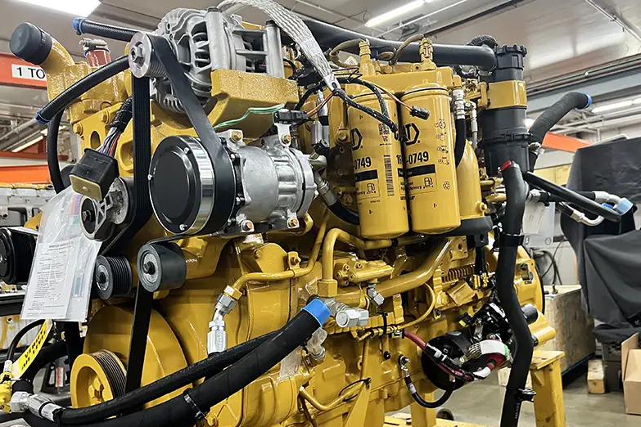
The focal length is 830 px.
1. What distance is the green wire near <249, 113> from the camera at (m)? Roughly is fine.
1.16 m
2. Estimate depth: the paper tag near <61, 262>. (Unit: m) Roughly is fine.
1.26 m
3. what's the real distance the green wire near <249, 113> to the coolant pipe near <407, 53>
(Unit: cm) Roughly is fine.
45 cm
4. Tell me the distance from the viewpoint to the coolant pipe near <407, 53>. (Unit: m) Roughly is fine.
1.50 m
